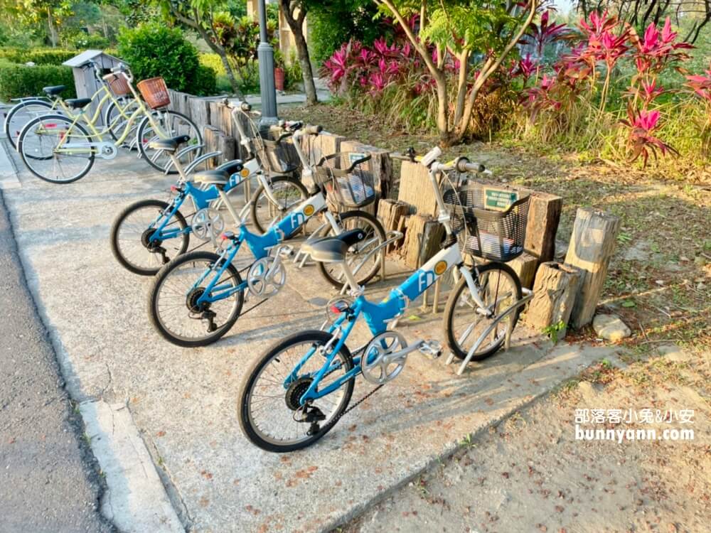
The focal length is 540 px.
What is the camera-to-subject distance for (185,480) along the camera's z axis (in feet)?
7.85

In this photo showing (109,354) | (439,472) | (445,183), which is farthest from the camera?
(445,183)

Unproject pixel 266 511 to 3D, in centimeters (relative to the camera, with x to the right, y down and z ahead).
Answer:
(-37, 103, 225)

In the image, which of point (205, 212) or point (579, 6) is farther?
point (579, 6)

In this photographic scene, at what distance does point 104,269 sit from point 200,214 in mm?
1020

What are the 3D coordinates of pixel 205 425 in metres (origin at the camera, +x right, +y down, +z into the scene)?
(-0.76, 0.80, 2.71)

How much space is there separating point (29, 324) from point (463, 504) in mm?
2951

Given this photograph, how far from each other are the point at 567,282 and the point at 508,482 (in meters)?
1.38

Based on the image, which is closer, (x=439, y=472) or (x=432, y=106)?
(x=439, y=472)

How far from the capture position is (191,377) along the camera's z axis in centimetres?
308

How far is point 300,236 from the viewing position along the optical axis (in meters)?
4.89

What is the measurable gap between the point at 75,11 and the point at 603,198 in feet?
98.8

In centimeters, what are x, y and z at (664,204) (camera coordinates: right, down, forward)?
(302, -61, 525)

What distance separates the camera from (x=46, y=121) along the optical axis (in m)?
6.38

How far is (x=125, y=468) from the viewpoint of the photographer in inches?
96.7

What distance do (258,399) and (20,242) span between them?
3256 millimetres

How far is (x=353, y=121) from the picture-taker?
899 centimetres

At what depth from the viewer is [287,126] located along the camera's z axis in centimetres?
413

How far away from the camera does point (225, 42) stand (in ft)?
45.9

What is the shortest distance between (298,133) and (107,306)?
187cm

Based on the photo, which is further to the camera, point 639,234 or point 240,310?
point 639,234

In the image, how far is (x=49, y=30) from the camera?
77.7ft

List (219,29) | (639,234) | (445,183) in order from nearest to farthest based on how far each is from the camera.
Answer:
(445,183)
(639,234)
(219,29)
